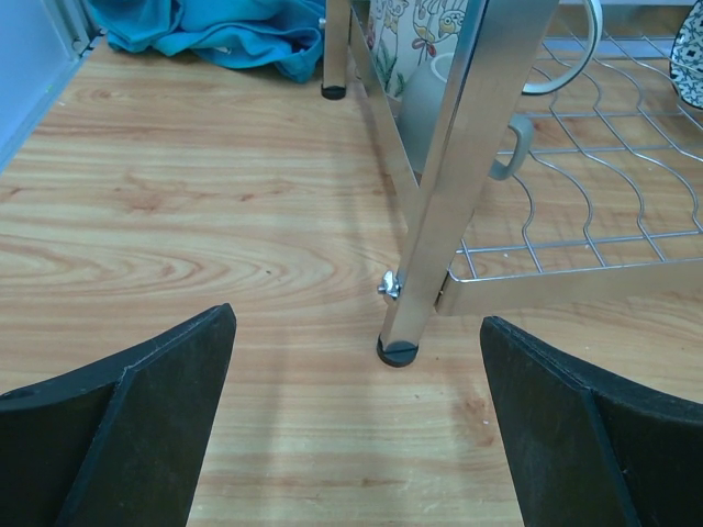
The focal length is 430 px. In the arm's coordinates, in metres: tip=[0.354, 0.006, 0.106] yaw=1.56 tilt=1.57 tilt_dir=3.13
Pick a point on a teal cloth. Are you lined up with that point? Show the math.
Teal cloth: at (235, 33)
Spot straight below the gripper: (345, 418)
Offset right in the picture ≈ -0.112 m
Offset up in the picture ≈ 0.313 m
Picture right, in the arm's axes = (cos(yaw), sin(yaw)) = (cos(1.56), sin(1.56)) = (0.011, 1.000)
Picture up, in the arm's axes = (-sin(yaw), cos(yaw)) = (-1.000, 0.011)
Move = offset right × picture right + offset up × picture up = -0.112 × (0.011, 1.000) + 0.313 × (-1.000, 0.011) = (-0.314, -0.109) m
Goal = tip + move = (0.354, 0.006) + (-0.314, -0.109) = (0.040, -0.103) m
Length of the move = √((-0.314)² + (-0.109)²) = 0.332 m
Lined up (within 0.02 m)? 0.332 ≥ 0.02, so no
